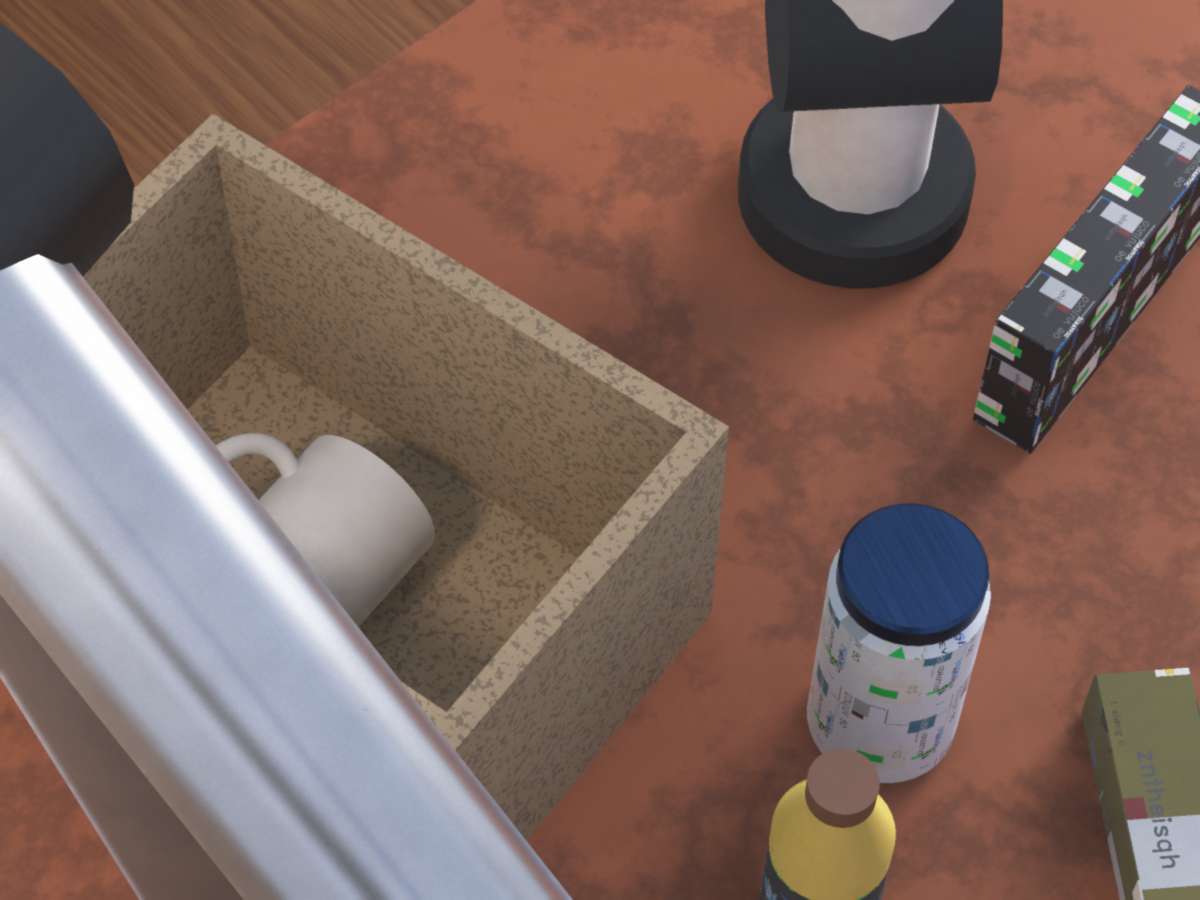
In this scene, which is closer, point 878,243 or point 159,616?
point 159,616

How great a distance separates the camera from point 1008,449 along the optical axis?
4.601ft

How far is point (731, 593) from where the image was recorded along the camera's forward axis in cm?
135.4

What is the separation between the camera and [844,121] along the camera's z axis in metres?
1.38

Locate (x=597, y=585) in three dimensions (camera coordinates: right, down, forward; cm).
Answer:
(-0.1, 5.8, 116.3)

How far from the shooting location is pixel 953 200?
1.45 meters

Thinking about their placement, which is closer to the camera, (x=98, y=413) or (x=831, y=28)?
(x=98, y=413)

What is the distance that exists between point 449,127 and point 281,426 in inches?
8.55

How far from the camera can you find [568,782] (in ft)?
4.23

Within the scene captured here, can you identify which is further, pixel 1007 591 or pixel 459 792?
pixel 1007 591

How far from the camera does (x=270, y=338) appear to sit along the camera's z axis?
1405 millimetres

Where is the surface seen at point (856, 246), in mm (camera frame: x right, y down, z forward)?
(135, -107, 1428)

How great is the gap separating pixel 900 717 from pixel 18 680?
507 mm

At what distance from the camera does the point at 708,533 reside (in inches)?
49.88

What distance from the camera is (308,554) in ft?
4.18

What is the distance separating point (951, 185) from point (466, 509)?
0.32m

